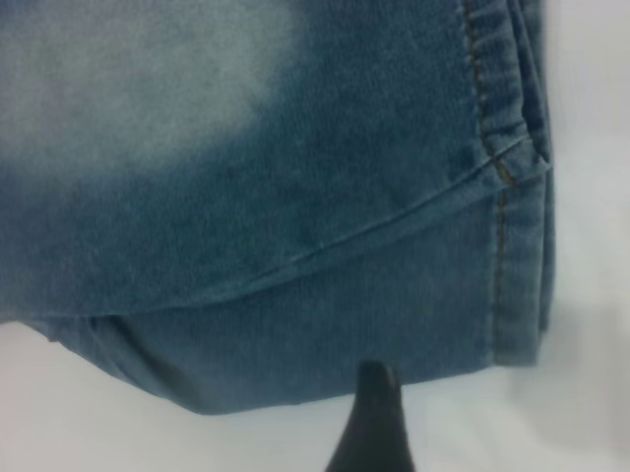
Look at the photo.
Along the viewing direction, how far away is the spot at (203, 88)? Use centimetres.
27.6 cm
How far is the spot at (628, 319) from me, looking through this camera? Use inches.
10.3 in
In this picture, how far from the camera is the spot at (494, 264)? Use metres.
0.270 m
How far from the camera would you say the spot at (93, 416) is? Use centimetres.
35.0 cm
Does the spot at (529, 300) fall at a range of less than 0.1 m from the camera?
no
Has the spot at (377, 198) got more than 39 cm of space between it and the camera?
no
